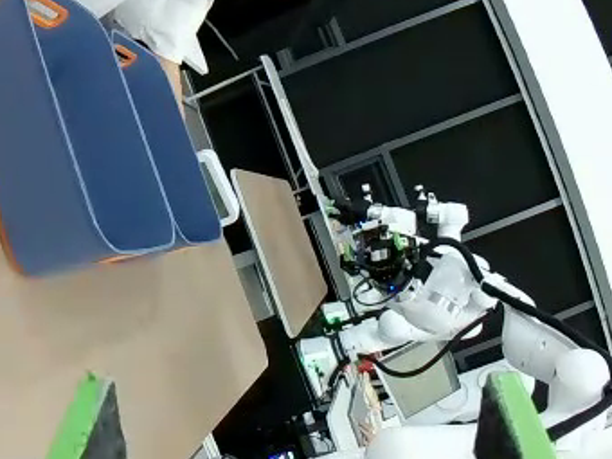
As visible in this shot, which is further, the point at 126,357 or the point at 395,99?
the point at 395,99

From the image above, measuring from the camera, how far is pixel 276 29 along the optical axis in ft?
9.407

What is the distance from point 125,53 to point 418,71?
3.694 m

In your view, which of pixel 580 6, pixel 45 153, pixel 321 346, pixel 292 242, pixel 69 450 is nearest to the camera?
pixel 69 450

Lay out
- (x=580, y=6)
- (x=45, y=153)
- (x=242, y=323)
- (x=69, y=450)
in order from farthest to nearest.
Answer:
(x=580, y=6), (x=242, y=323), (x=45, y=153), (x=69, y=450)

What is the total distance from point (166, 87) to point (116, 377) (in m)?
0.429

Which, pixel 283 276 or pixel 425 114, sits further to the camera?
pixel 425 114

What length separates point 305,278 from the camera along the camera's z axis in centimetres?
253.8

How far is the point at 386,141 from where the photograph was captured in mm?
4332

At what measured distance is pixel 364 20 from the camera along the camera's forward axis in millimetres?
4310

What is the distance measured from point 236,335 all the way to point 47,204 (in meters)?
0.621

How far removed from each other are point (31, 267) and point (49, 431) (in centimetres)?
14.1

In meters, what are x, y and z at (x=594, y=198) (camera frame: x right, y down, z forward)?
(1.866, -0.187, 3.939)

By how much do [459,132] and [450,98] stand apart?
23.7 centimetres

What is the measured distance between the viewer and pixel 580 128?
12.902ft

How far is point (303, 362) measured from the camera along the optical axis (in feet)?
6.581

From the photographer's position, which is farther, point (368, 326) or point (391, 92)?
point (391, 92)

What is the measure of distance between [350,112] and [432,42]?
74.4cm

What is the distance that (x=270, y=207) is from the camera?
7.763 feet

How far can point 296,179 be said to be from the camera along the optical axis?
432.5cm

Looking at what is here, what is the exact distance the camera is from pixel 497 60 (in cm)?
416.5

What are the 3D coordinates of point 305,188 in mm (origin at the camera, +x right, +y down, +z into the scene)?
(-5, -270, 4258)

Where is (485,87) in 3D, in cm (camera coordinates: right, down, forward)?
(120.4, -94.2, 419.3)
